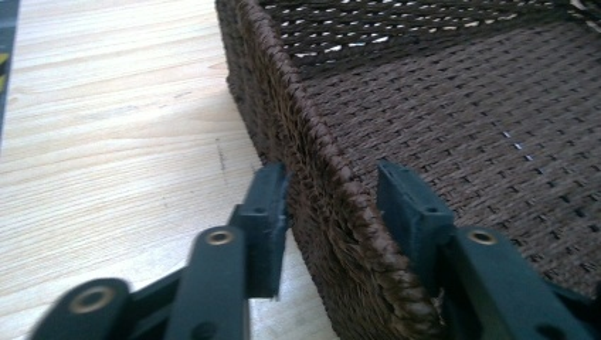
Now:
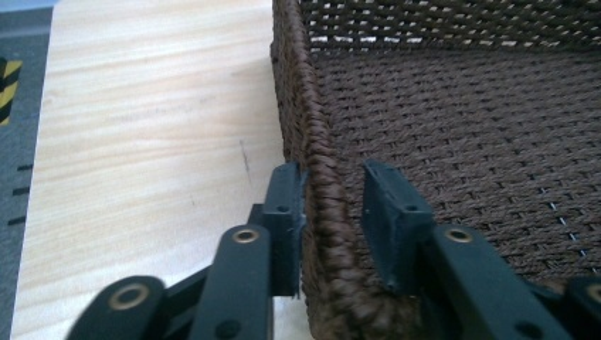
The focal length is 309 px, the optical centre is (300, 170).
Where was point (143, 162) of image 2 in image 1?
[114, 162]
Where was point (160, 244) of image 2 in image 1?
[131, 249]
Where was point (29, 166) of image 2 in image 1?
hidden
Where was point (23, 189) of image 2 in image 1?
hidden
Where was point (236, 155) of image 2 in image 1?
[211, 153]
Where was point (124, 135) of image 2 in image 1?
[94, 134]
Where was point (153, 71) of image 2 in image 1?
[127, 65]
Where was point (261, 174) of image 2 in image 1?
[237, 174]
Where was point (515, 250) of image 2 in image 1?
hidden
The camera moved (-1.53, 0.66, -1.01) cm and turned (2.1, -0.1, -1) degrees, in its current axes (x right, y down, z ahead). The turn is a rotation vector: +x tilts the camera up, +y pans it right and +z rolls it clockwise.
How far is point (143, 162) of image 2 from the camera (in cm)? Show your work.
Match in image 1: (114, 162)
Lens distortion: small
With the camera's turn undone = (114, 162) rotated by (-2.1, 0.1, 1) degrees = (115, 170)
Parallax in x = 115 − 143 = -28 px
Pixels from centre = 115 − 300 = -185 px
Depth = (focal length × move right − pixels from centre × move ahead) ÷ parallax = (309 × (-1.53) − (-185) × (-1.01)) ÷ (-28) = (-472.77 − 186.85) ÷ (-28) = -659.62 ÷ (-28) = 23.6 cm
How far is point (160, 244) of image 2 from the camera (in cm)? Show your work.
Match in image 1: (131, 249)
Lens distortion: small
With the camera's turn undone = (131, 249) rotated by (-2.1, 0.1, 1) degrees = (129, 258)
Parallax in x = 129 − 160 = -31 px
Pixels from centre = 129 − 300 = -171 px
Depth = (focal length × move right − pixels from centre × move ahead) ÷ parallax = (309 × (-1.53) − (-171) × (-1.01)) ÷ (-31) = (-472.77 − 172.71) ÷ (-31) = -645.48 ÷ (-31) = 20.8 cm
